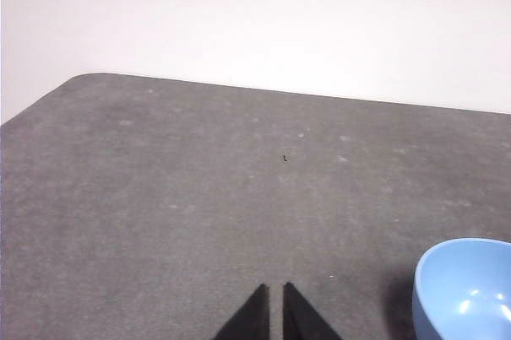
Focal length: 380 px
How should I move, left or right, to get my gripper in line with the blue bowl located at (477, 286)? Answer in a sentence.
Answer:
To bring the tool in line with the blue bowl, nudge it right.
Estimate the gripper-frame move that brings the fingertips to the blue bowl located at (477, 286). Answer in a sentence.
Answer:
The TCP reaches the blue bowl located at (477, 286) after a tool-frame translation of 5.7 inches to the right, 3.3 inches down and 5.3 inches forward.
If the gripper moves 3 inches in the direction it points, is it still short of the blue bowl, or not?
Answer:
yes
